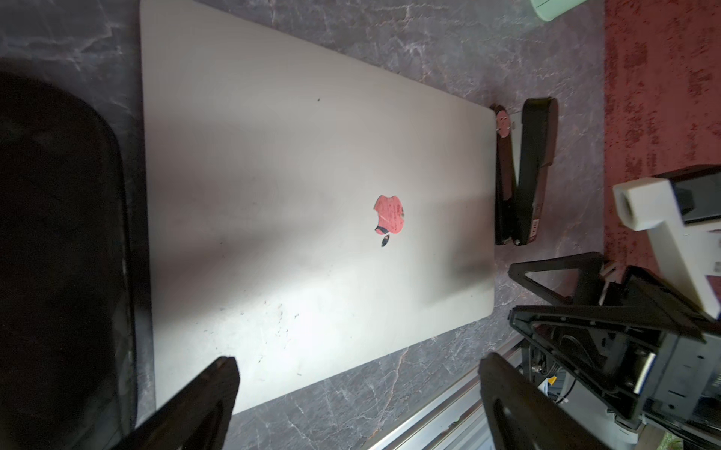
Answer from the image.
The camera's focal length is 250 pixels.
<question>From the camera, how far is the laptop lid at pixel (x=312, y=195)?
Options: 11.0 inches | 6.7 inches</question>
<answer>6.7 inches</answer>
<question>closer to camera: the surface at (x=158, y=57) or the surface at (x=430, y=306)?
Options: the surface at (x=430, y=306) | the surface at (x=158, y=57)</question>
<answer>the surface at (x=158, y=57)</answer>
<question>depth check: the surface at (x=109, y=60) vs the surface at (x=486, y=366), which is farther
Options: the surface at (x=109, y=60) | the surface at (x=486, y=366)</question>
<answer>the surface at (x=109, y=60)</answer>
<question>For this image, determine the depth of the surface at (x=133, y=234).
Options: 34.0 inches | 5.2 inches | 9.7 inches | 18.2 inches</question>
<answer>5.2 inches</answer>
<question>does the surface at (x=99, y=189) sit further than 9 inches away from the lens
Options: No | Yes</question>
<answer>No</answer>
